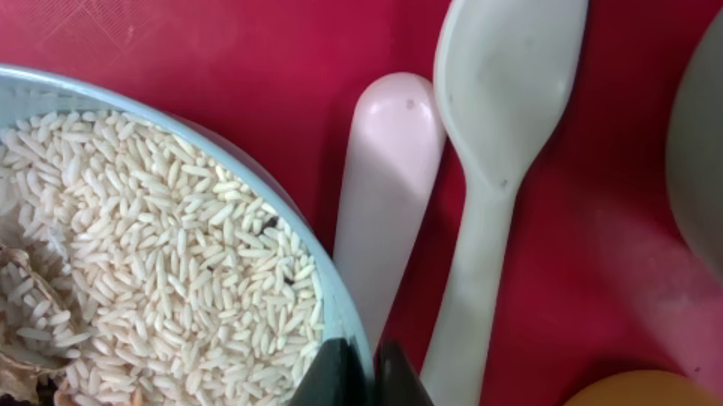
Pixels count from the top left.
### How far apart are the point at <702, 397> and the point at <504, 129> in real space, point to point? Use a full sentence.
The segment joining the point at <702, 397> and the point at <504, 129> has a length of 91 millimetres.

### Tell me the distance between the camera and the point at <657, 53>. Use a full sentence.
The range from the camera to the point at <657, 53> is 117 millimetres.

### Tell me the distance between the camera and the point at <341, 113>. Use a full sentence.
From the viewpoint of this photo, the point at <341, 113> is 115 millimetres away.

